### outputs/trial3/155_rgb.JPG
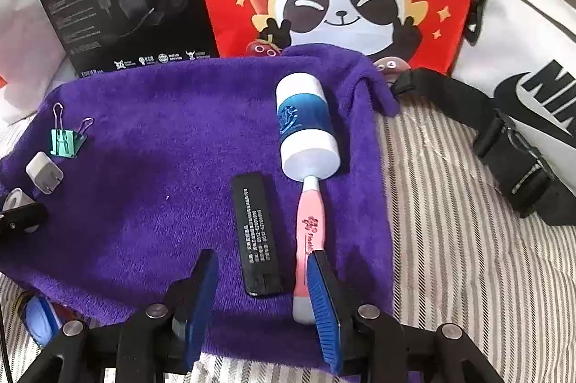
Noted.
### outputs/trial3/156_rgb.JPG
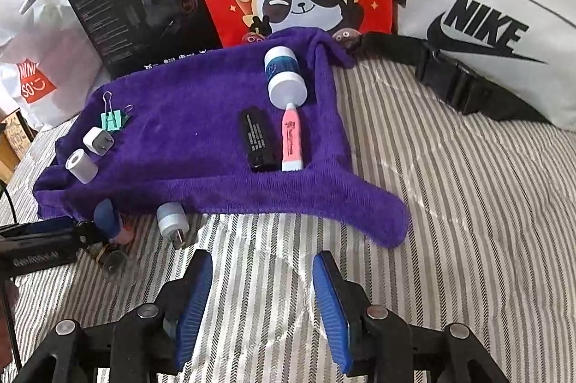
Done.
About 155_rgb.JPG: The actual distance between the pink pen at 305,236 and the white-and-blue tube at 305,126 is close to 0.065 m.
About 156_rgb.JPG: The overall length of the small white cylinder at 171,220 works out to 0.036 m.
